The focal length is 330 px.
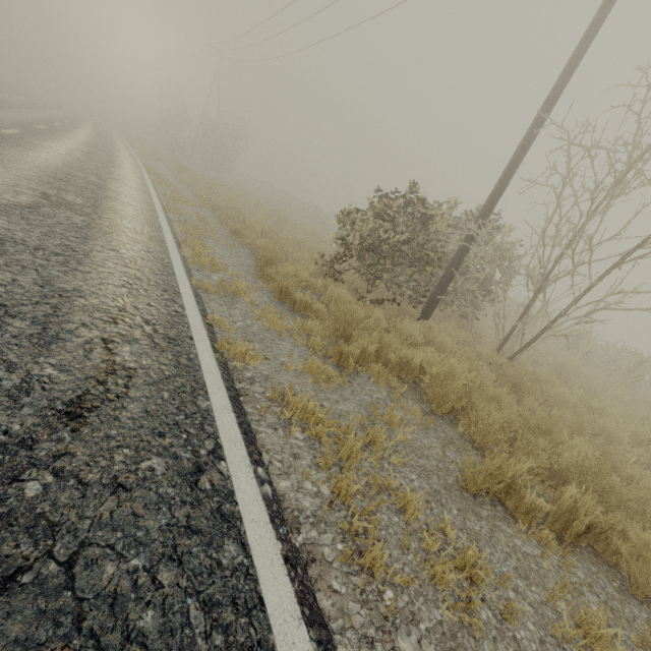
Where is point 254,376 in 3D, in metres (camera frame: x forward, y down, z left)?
(3.41, 0.54, 0.74)

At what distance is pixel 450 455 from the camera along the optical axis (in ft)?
11.8

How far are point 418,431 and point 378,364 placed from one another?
4.67 ft

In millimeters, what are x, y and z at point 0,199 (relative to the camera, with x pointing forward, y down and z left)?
(4395, -1696, 4388)

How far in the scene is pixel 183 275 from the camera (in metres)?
4.88

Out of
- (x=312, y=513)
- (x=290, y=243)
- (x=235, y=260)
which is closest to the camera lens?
(x=312, y=513)

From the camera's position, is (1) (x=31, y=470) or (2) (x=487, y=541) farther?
(2) (x=487, y=541)

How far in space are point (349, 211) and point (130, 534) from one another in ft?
25.1

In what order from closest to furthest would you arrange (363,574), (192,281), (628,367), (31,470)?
1. (31,470)
2. (363,574)
3. (192,281)
4. (628,367)

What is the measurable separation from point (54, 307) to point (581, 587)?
489 centimetres

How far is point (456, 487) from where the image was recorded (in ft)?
10.2

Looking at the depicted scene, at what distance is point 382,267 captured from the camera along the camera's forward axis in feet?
25.5

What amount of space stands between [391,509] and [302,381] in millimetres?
1637

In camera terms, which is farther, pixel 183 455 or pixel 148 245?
pixel 148 245

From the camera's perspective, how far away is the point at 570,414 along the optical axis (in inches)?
225

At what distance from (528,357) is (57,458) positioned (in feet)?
36.6

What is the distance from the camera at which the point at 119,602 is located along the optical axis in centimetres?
128

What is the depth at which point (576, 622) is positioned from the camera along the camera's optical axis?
89.0 inches

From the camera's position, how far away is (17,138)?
28.9 ft

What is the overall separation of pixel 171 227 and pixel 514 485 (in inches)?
307

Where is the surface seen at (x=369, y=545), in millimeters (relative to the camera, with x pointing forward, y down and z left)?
(2053, 1389, -279)

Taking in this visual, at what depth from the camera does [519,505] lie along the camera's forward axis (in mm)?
3057

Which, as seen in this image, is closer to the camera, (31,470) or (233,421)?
(31,470)
